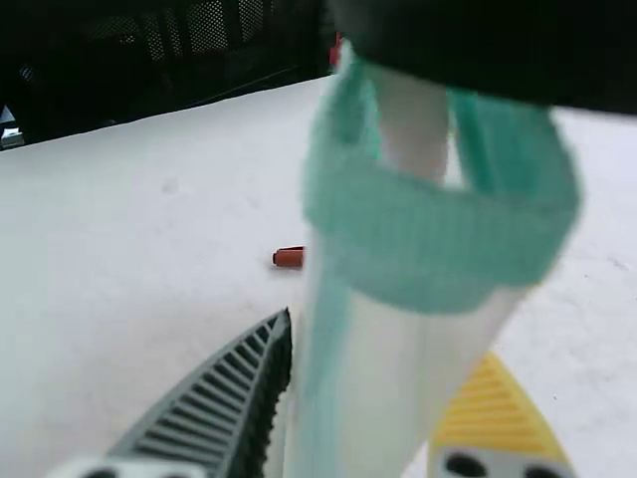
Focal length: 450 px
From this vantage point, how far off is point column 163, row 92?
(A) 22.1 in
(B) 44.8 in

A

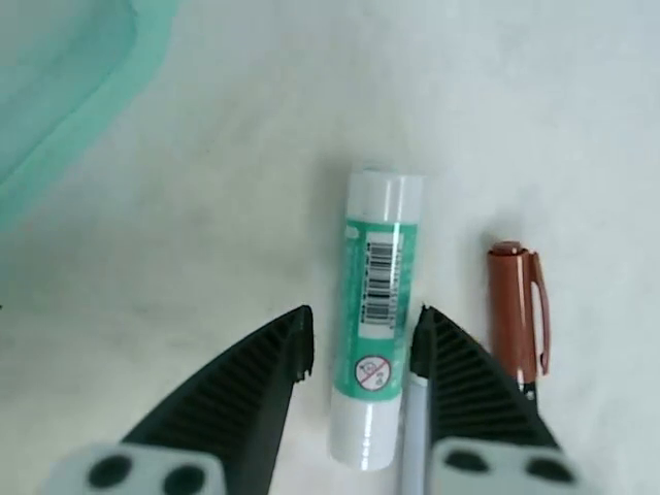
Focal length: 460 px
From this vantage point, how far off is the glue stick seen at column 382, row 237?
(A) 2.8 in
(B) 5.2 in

B

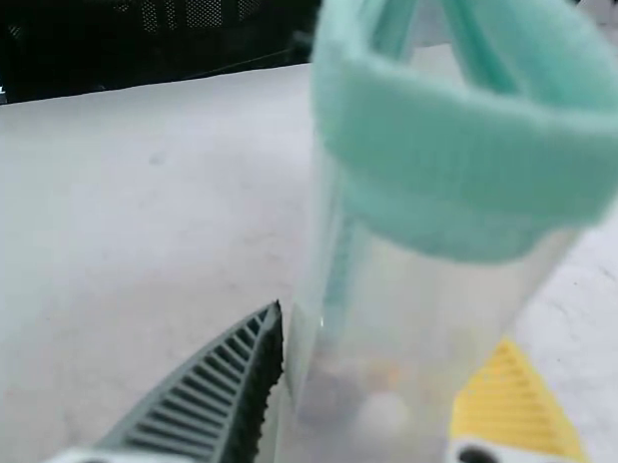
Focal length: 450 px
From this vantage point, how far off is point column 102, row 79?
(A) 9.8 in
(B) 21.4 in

B

